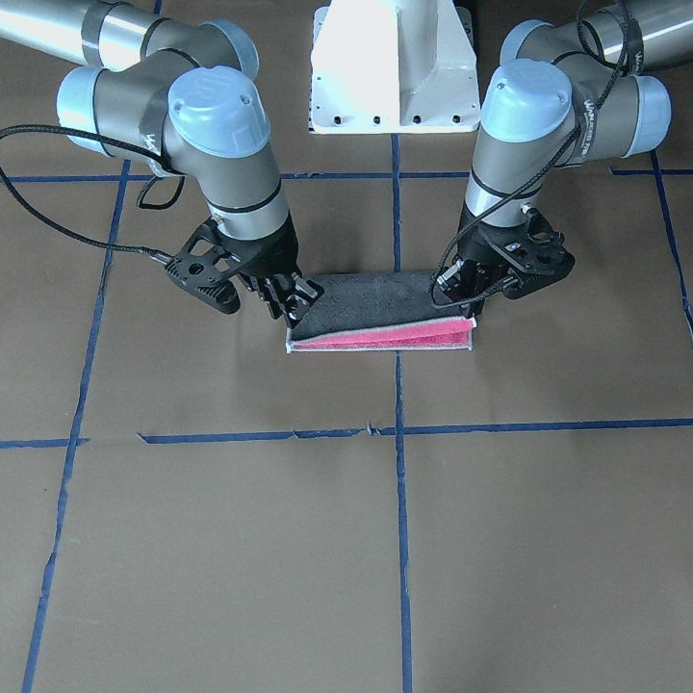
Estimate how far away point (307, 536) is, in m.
0.779
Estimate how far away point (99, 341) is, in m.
0.863
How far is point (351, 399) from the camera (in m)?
0.846
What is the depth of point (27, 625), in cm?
72.7
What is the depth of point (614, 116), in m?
0.632
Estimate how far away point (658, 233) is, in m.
0.973
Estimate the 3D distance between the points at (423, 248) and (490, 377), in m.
0.214
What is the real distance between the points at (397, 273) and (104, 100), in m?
0.417
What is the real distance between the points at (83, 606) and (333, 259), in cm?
51.8
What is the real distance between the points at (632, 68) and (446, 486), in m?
0.532
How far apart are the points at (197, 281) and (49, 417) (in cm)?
33.6
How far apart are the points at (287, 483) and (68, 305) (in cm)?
38.8
